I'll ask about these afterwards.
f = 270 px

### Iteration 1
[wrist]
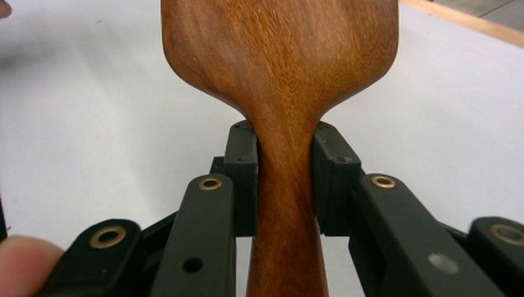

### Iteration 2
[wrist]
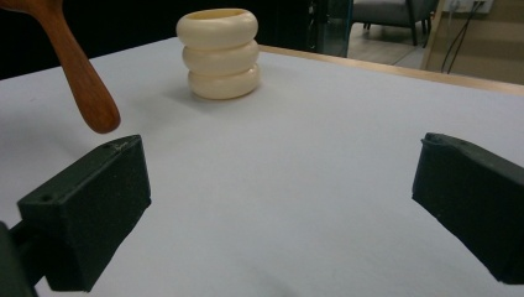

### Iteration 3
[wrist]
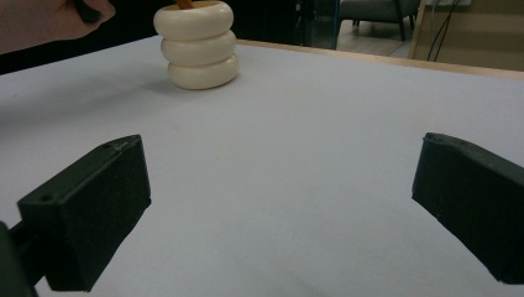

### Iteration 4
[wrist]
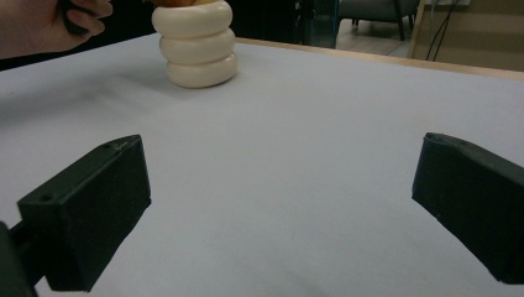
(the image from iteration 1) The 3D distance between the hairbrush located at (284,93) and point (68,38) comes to 353 mm.
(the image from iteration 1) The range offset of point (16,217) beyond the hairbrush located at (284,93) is 80 mm.
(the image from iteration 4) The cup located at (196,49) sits 332 mm from the camera.
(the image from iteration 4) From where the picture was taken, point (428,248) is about 150 mm away.
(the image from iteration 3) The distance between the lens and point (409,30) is 3230 mm.
